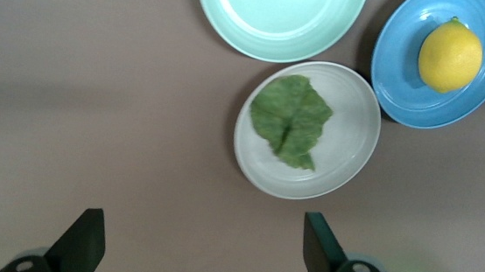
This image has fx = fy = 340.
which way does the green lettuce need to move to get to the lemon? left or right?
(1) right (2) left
(1)
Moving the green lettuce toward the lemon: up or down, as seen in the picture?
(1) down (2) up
(2)
